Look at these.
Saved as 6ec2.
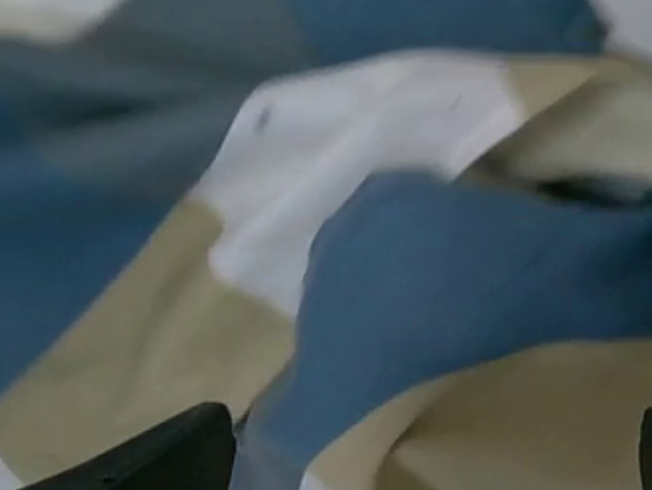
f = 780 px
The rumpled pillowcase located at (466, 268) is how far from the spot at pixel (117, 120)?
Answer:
18.2 centimetres
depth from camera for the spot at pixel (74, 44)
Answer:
36.1 centimetres
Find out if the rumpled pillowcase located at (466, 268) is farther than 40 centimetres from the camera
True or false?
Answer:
False
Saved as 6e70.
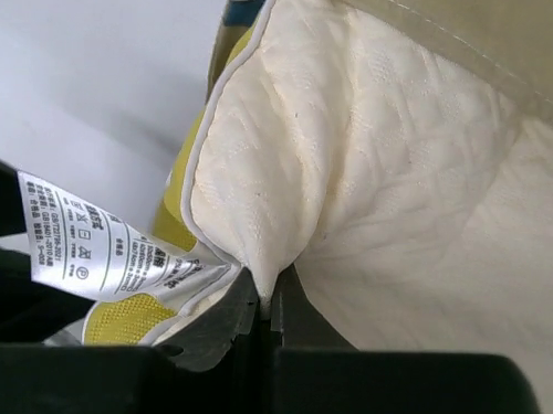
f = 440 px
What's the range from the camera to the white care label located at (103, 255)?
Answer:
14.4 centimetres
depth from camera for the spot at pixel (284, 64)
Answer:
14.5 centimetres
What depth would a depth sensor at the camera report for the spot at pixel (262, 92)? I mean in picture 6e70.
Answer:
14.2 centimetres
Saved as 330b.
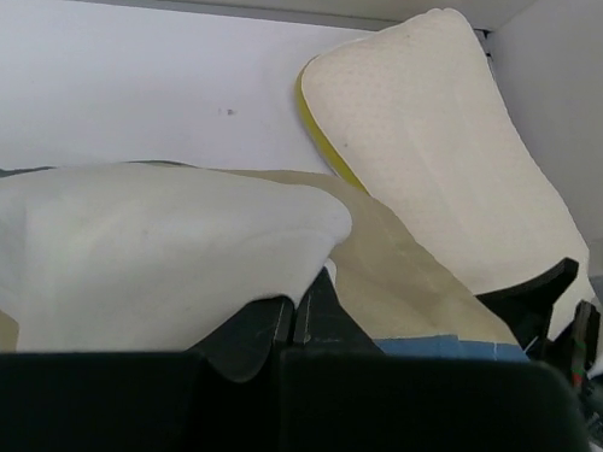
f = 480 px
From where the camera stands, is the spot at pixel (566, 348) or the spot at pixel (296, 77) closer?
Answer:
The spot at pixel (566, 348)
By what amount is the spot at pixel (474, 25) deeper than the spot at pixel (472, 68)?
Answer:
16.3 centimetres
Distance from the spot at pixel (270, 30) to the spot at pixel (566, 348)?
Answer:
56.7 centimetres
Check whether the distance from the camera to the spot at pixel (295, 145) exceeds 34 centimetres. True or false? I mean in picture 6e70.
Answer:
False
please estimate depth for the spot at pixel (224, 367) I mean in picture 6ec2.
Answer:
35.1 centimetres
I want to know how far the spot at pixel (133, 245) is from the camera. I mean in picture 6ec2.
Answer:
36.3 centimetres
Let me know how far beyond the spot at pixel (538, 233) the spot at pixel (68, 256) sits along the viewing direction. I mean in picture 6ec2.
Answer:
14.1 centimetres
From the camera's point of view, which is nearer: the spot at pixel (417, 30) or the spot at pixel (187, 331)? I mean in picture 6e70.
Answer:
The spot at pixel (187, 331)
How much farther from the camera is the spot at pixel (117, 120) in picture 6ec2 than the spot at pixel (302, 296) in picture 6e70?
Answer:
24.5 centimetres
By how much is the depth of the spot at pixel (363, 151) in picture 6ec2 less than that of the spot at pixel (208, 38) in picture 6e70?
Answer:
7.4 centimetres
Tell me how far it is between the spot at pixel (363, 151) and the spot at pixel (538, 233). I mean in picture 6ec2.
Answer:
6.4 centimetres
